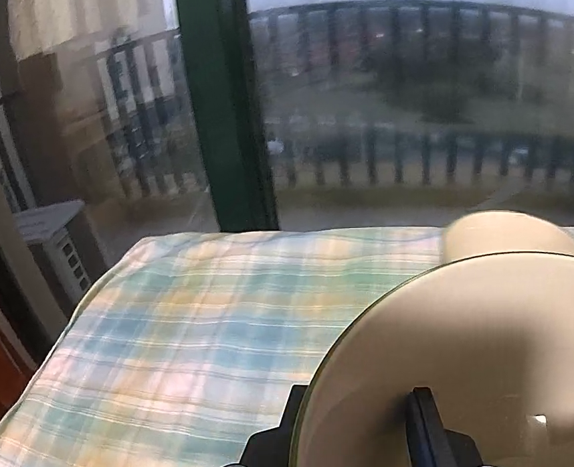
Input: Which has the larger depth value, the surface at x=376, y=141 or the surface at x=151, y=461?
Output: surface at x=376, y=141
Input: Judge whether the checked tablecloth at x=193, y=331 lies more than 160 mm away from the camera. (yes/no)
If something is missing from the image, reply 'n/a'.
Output: yes
Input: How far is it from the surface at x=168, y=423 over to the surface at x=263, y=423 in mm? Digits only.
Output: 76
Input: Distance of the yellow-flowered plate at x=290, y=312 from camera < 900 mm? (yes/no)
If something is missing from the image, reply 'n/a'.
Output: n/a
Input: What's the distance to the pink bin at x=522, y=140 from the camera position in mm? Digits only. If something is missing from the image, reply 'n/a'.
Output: n/a
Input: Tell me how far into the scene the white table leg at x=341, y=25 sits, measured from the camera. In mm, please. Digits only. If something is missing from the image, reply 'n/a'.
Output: n/a
